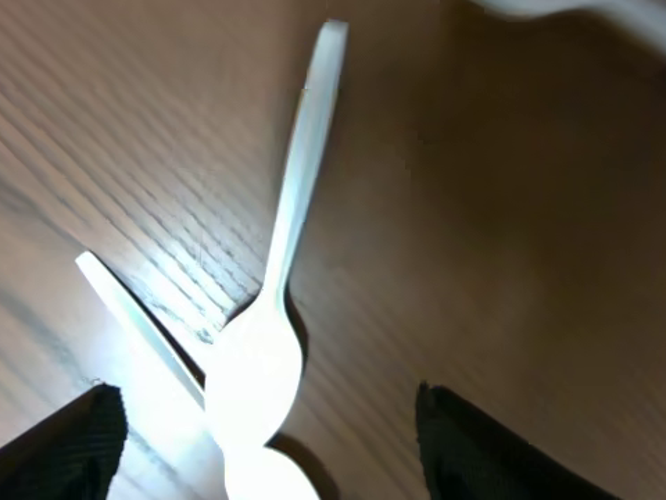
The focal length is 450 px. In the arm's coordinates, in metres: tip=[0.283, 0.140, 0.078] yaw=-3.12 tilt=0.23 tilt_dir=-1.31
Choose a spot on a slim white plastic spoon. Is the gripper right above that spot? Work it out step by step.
Slim white plastic spoon: pixel (292, 209)
Spot straight below the gripper: (276, 283)
Gap right in the image ≈ 0.006 m
Gap up in the image ≈ 0.029 m
Image right, in the arm's axes = (cos(yaw), sin(yaw)) = (cos(-3.12), sin(-3.12)) = (-1.000, -0.022)
Image up, in the arm's axes = (-sin(yaw), cos(yaw)) = (0.022, -1.000)
Move = gap right * image right + gap up * image up = 0.006 * (-1.000, -0.022) + 0.029 * (0.022, -1.000) = (-0.005, -0.029) m
Goal = tip + move = (0.283, 0.140) + (-0.005, -0.029) = (0.278, 0.111) m
Length of the move = sqrt((-0.005)^2 + (-0.029)^2) = 0.029 m
Lined up (within 0.02 m)? 0.029 >= 0.02, so no
